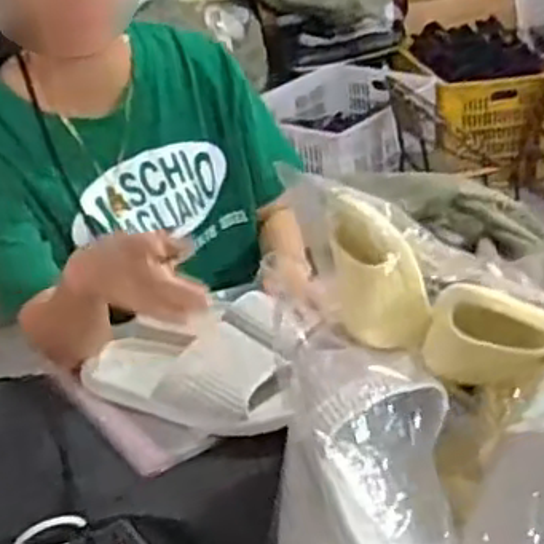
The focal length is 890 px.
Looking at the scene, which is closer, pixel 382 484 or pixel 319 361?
pixel 382 484

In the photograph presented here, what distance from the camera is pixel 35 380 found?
106.3cm

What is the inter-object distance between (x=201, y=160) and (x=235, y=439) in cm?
47.1

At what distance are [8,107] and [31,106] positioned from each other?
0.03 metres

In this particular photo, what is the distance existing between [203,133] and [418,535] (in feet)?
2.39

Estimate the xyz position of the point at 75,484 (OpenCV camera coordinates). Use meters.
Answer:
(-0.191, 0.209, 0.881)

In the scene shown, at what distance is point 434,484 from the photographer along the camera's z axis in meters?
0.66

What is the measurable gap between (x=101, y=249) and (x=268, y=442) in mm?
231

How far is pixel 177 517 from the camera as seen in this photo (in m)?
0.78

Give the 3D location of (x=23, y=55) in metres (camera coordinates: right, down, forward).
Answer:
(-0.279, -0.241, 1.133)

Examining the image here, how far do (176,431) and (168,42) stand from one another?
20.59 inches

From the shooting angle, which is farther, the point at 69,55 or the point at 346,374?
the point at 69,55

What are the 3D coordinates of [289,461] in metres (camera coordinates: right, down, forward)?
(0.014, 0.163, 0.755)

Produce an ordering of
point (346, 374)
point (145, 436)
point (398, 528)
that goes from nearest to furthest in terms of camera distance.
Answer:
point (398, 528), point (346, 374), point (145, 436)

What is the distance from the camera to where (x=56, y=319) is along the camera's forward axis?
98.7 centimetres

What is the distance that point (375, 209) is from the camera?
0.70 metres

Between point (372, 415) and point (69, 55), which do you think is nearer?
point (372, 415)

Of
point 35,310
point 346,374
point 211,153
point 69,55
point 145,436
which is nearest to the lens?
point 346,374

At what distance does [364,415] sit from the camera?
68.1 cm

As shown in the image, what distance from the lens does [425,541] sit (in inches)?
24.73

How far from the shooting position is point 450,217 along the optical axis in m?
1.70

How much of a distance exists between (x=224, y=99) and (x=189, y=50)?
0.07 m

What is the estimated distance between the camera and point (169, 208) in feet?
4.00
